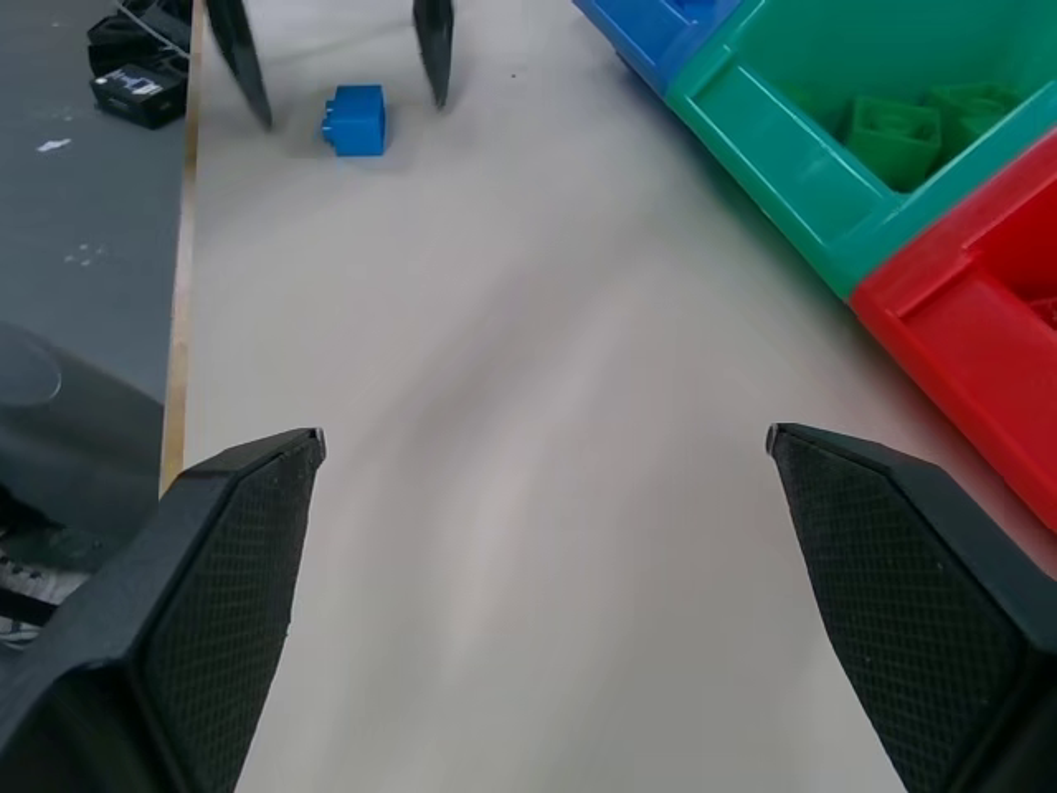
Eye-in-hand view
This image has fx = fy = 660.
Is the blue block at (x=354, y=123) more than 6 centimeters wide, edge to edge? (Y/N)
N.
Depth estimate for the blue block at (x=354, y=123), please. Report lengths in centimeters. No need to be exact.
The camera is 25 centimeters from the blue block at (x=354, y=123).
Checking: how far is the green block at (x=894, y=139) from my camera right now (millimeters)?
Approximately 241 millimeters.
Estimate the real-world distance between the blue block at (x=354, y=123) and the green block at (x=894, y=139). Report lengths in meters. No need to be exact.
Roughly 0.21 meters.
